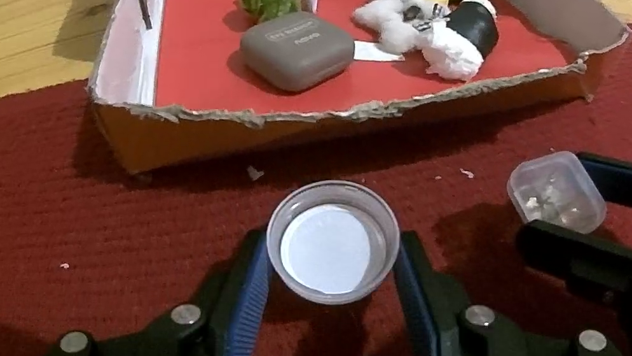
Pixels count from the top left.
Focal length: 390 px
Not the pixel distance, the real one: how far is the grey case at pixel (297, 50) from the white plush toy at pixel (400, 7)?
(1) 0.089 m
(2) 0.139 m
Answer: 1
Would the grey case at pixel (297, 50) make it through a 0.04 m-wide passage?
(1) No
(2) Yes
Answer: 1
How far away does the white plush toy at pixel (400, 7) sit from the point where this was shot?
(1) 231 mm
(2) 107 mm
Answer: 1
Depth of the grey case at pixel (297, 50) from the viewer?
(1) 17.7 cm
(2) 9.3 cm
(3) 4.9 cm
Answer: 1
